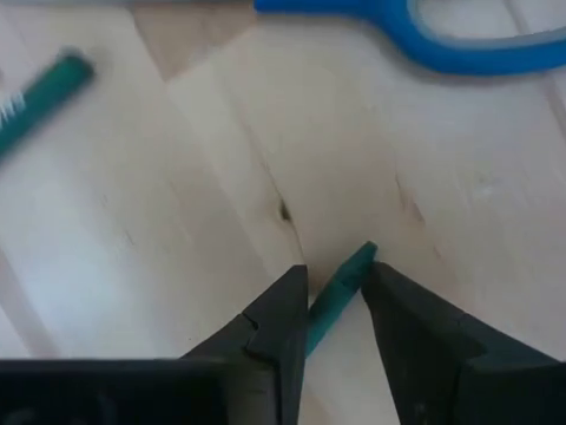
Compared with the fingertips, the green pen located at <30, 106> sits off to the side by 77 millimeters to the left.
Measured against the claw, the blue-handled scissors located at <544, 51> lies right.
